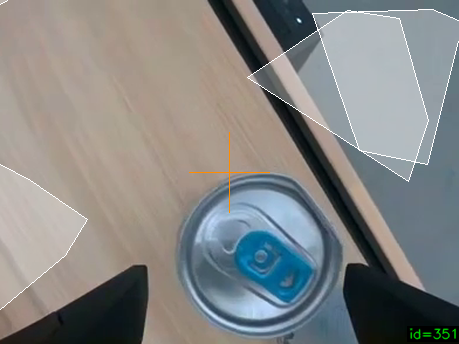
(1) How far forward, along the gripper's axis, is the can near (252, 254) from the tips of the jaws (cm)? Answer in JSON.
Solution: {"answer_cm": 0.9}
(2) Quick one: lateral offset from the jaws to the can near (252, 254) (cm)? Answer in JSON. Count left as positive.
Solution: {"left_cm": -0.1}
